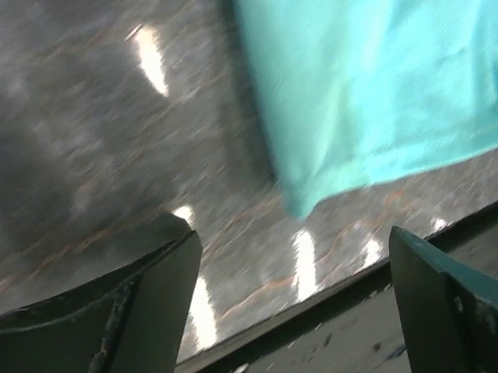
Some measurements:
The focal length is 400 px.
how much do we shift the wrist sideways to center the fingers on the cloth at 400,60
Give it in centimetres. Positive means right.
4.5
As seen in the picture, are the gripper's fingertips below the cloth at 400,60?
yes
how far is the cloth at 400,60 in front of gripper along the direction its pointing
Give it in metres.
0.064
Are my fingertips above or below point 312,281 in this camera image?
above
